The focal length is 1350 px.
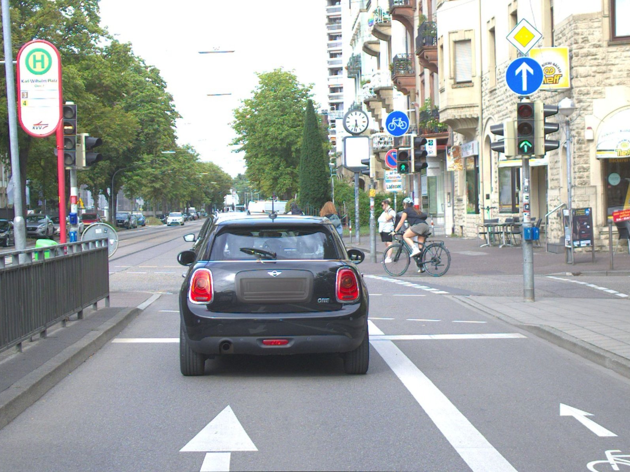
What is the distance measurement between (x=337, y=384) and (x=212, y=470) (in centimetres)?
367

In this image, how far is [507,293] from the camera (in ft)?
74.0

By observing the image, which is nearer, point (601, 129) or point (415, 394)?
point (415, 394)

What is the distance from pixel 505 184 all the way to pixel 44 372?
115ft

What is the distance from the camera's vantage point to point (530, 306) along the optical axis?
19.6m

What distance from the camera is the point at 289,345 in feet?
36.1

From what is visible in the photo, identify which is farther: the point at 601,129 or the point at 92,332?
the point at 601,129

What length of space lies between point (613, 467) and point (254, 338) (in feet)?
13.4

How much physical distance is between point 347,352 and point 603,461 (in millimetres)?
3545

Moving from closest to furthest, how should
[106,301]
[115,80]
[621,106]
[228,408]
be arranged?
[228,408], [106,301], [621,106], [115,80]

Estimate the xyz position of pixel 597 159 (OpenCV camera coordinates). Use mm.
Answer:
(6951, -1866, 33334)

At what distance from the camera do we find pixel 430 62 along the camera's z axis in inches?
2611

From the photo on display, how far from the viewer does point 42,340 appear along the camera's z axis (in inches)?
537

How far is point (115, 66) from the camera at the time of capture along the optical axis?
253ft

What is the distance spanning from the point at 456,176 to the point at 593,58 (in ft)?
78.8

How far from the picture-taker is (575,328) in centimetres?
1536

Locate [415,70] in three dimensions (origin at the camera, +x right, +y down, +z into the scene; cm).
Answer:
(501, -817, 6712)

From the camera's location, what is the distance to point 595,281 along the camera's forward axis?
2450 centimetres

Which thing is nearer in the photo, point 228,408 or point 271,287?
point 228,408

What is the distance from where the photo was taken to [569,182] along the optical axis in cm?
3578

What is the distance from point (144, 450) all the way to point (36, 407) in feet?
6.87

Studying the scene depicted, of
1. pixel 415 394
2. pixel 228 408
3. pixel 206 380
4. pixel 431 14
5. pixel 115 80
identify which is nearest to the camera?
pixel 228 408

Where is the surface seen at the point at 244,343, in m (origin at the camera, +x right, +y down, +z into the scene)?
(-0.59, 0.89, 11.23)
